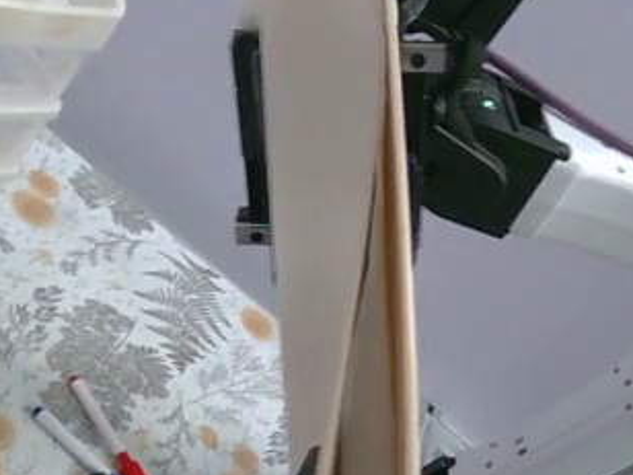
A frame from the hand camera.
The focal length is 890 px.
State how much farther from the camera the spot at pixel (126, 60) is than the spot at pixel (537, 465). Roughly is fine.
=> Approx. 31 centimeters
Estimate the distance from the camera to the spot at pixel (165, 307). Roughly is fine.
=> Approx. 82 centimeters
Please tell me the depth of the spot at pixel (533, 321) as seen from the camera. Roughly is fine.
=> Approx. 95 centimeters
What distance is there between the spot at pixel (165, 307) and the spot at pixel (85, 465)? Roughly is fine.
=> Approx. 21 centimeters
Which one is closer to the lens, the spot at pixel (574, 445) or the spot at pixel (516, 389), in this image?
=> The spot at pixel (574, 445)
